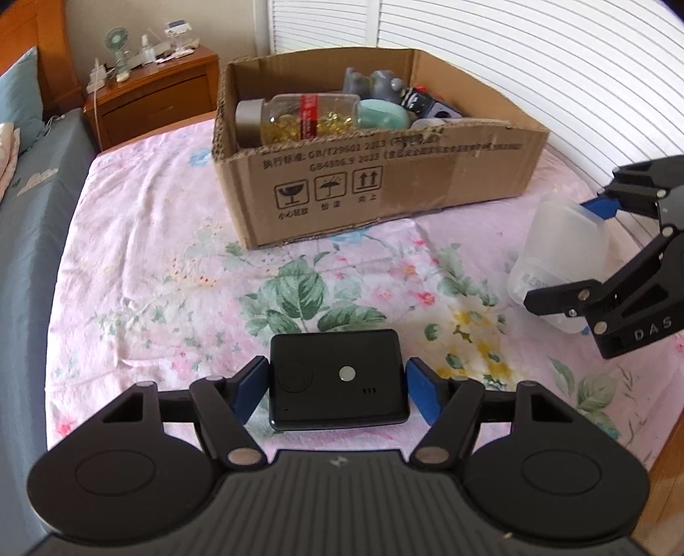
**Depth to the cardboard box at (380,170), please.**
7.5 in

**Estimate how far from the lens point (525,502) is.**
1.6 in

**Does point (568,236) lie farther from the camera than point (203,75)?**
no

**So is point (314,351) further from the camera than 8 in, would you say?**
no

